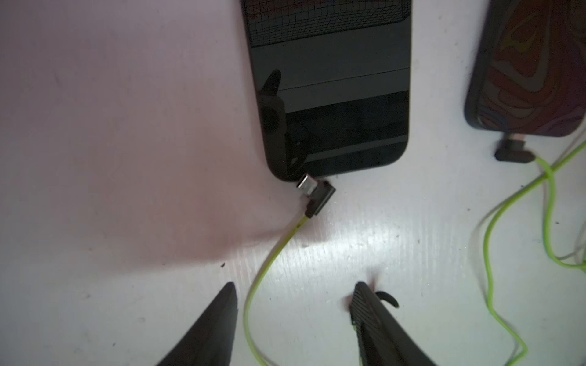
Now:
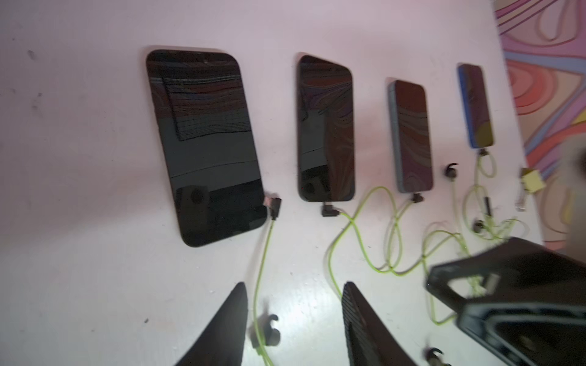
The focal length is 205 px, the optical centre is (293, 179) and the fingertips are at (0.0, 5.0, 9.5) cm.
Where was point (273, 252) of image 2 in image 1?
[396, 205]
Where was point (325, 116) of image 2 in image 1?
out of view
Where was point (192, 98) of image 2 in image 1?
out of view
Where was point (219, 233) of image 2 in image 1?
[326, 165]
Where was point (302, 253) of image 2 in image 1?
[444, 215]
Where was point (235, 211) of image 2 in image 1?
[349, 133]
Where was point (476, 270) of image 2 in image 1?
out of view
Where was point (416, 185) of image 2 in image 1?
out of view
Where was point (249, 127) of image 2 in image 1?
out of view
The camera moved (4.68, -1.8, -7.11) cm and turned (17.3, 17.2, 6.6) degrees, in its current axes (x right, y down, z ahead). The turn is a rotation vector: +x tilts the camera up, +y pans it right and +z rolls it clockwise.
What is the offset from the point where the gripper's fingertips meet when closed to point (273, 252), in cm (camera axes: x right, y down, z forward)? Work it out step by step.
Same point in image 1: (396, 205)
Lens distortion: small
Without the rotation = (396, 205) rotated by (-17.3, -17.2, -6.6) degrees = (337, 258)
Parallax in x = 337 - 273 = 64 px
Pixels from centre = 337 - 293 = 44 px
Depth = (focal length * move right - pixels from centre * move ahead) / parallax = (205 * 4.68 - 44 * (-7.11)) / 64 = (959.4 - (-312.84)) / 64 = 1272.24 / 64 = 19.9 cm
Right of the camera ~ -1.9 cm
Down from the camera ~ 6.6 cm
Offset = (right, down, depth) - fingertips = (-1.9, 6.6, 19.9) - (0.0, 5.0, 9.5) = (-1.9, 1.6, 10.4) cm
Between the fingers? no
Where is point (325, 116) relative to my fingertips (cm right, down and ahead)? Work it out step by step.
Same point in image 1: out of view, so can't triangulate
Depth by eye ~ 22.7 cm
Right of the camera ~ 3.5 cm
Down from the camera ~ -6.6 cm
Offset = (right, down, depth) - fingertips = (3.5, -6.6, 22.7) - (0.0, 5.0, 9.5) = (3.5, -11.6, 13.2) cm
Between the fingers? no
